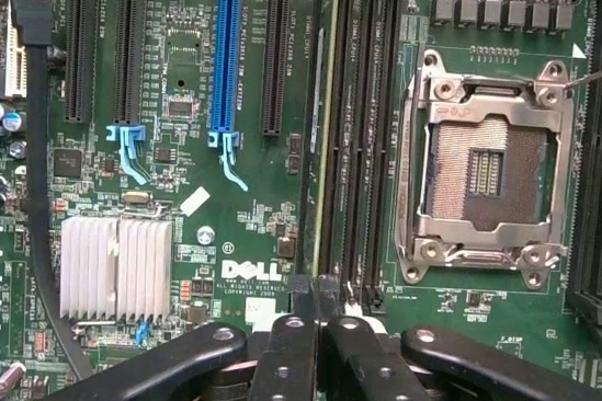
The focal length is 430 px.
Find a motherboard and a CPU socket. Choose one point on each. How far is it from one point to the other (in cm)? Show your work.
Motherboard: at (310, 76), depth ≈ 18.7 cm
CPU socket: at (486, 141), depth ≈ 18.9 cm
Offset in the image plane ≈ 8.2 cm
Depth offset = 18.9 - 18.7 = 0.2 cm
Distance = √(offset in the image plane² + depth offset²) = √(8.2² + 0.2²) = 8.2 cm
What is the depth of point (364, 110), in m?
0.187
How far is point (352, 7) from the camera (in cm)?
18.3
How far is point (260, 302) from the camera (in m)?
0.193
